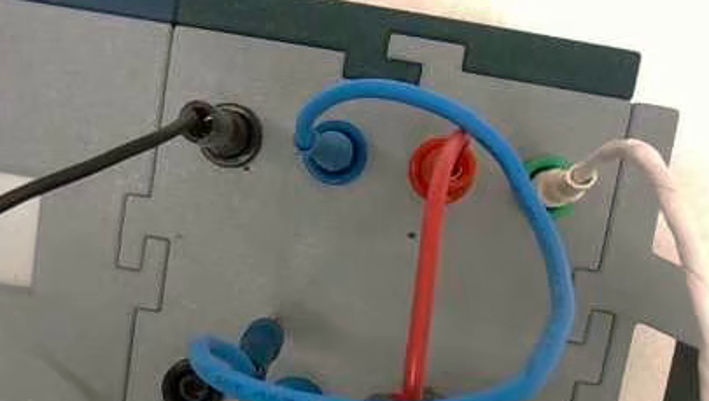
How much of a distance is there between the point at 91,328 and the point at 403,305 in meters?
0.070

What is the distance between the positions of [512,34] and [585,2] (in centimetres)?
3.7

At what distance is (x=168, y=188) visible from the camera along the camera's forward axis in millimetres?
164

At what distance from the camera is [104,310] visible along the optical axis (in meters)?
0.164

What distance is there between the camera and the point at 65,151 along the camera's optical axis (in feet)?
0.540

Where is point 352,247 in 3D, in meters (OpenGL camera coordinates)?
(0.000, -0.011, -0.163)

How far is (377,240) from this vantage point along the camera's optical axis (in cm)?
16.2

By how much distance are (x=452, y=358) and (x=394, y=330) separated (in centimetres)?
1.4

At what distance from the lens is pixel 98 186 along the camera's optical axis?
0.164 m

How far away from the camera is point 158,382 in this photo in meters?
0.164

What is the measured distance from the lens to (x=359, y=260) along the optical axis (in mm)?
162

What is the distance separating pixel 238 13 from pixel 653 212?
9.8 cm

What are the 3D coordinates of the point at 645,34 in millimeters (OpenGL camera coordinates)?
(71, 40, -188)

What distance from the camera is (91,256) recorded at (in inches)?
6.48

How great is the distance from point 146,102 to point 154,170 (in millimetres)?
15

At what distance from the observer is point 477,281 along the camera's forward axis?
162 mm

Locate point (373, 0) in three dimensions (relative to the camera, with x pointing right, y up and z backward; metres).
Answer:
(0.005, 0.048, -0.188)

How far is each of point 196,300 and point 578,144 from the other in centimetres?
8.9
